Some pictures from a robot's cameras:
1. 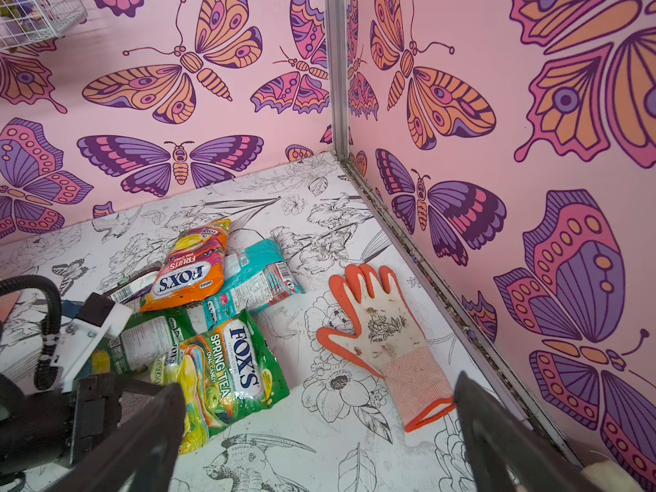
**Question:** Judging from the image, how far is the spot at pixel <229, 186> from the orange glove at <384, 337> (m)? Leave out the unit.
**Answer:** 0.489

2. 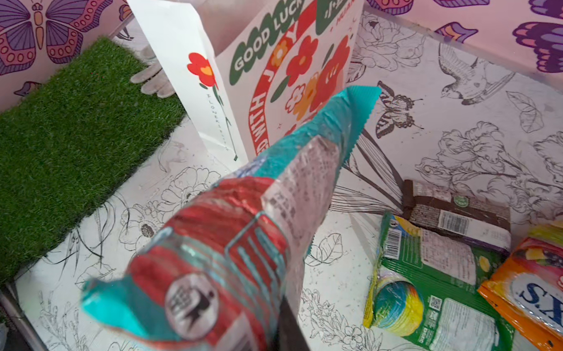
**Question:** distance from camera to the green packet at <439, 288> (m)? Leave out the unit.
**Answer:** 0.354

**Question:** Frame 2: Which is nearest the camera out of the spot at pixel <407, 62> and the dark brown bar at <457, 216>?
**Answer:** dark brown bar at <457, 216>

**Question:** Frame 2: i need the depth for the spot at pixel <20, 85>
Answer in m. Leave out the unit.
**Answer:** 0.459

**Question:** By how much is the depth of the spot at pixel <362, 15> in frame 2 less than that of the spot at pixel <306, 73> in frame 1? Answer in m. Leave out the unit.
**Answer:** 0.100

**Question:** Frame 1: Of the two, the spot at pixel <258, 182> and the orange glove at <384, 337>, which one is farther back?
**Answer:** spot at pixel <258, 182>

